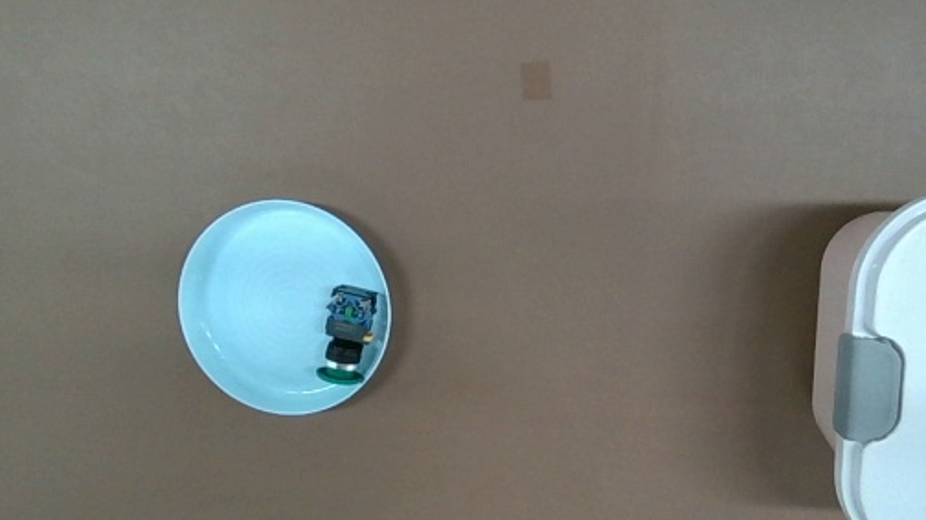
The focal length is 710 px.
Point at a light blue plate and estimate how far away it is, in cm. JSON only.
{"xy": [259, 272], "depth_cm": 61.0}
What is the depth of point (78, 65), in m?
0.598
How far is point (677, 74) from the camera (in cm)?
55.4
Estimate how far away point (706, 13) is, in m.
0.545
